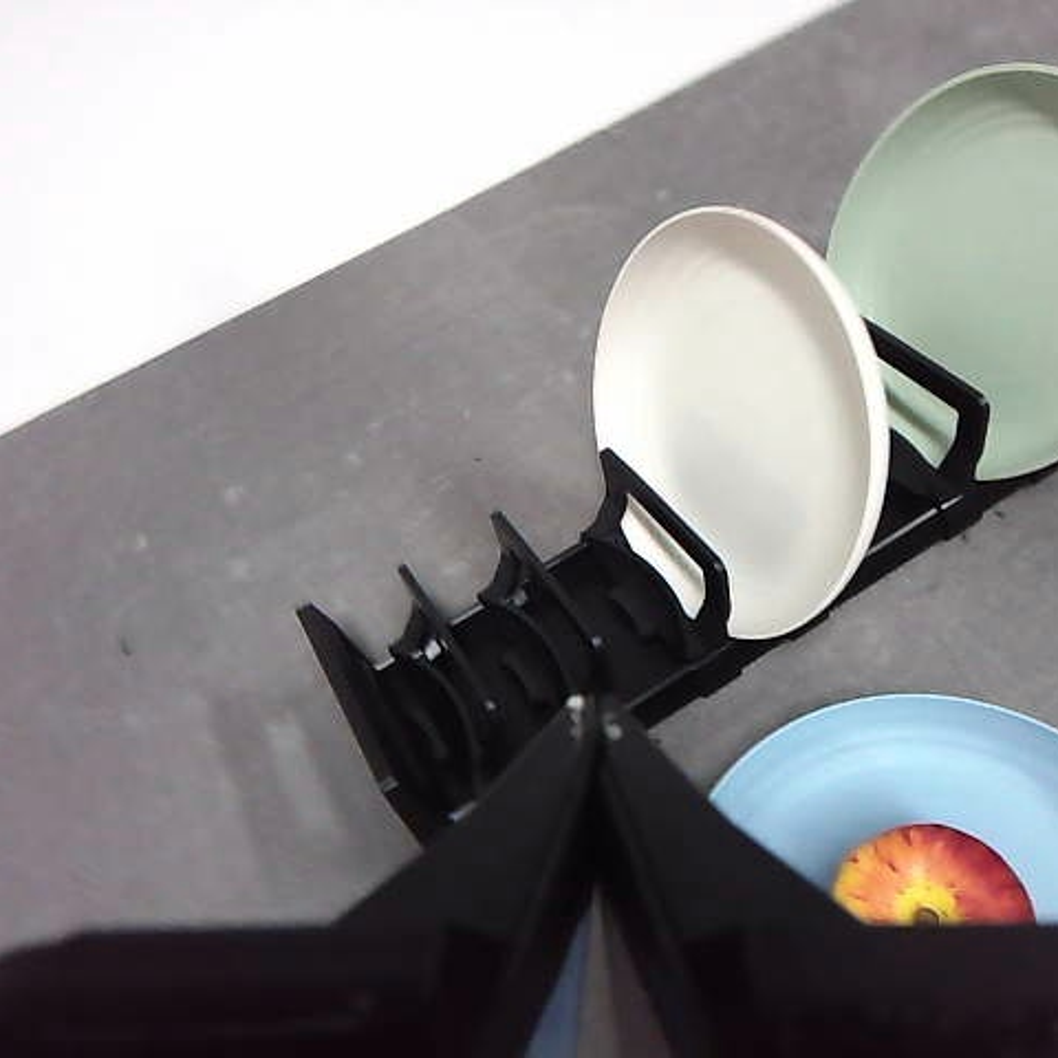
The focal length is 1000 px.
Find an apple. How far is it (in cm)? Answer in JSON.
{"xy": [922, 871], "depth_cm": 38.4}
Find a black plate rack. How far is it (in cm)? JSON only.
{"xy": [580, 622], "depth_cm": 50.6}
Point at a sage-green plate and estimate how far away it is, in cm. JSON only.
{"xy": [1006, 230], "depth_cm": 50.5}
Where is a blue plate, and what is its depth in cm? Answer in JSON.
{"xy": [858, 770], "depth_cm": 44.6}
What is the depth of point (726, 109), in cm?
86.2
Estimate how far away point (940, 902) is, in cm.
37.7
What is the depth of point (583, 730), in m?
0.118
